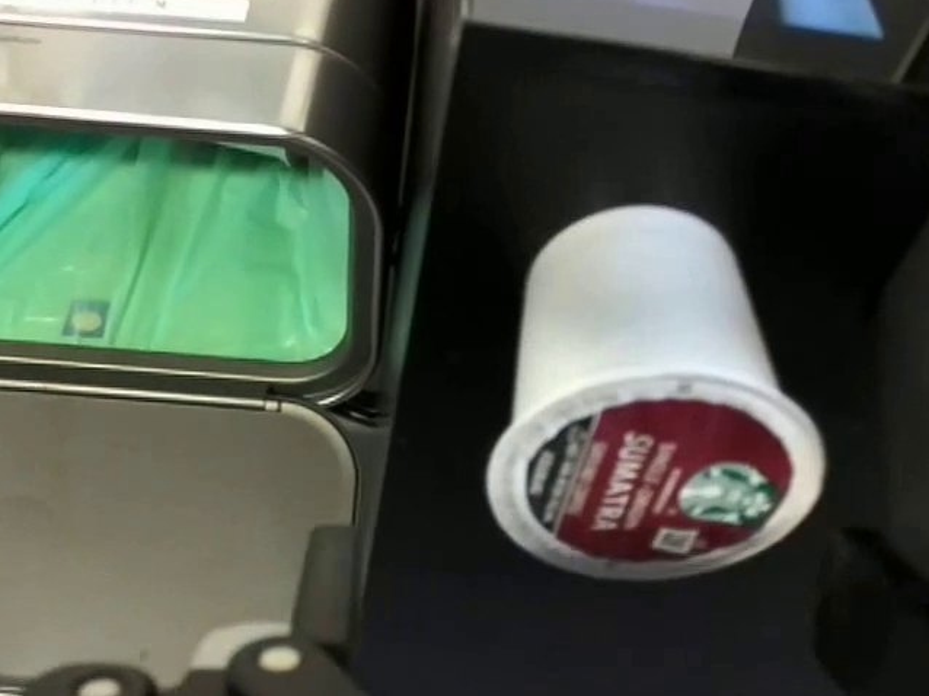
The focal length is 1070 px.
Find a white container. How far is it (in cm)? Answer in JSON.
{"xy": [654, 383], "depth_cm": 14.6}
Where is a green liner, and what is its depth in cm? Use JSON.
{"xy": [150, 258], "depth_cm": 42.1}
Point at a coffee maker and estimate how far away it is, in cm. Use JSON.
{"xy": [677, 657], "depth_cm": 27.9}
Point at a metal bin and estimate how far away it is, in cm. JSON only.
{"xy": [107, 82], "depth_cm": 31.2}
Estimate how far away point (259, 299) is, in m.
0.414
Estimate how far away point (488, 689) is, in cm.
29.8
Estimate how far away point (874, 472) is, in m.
0.218
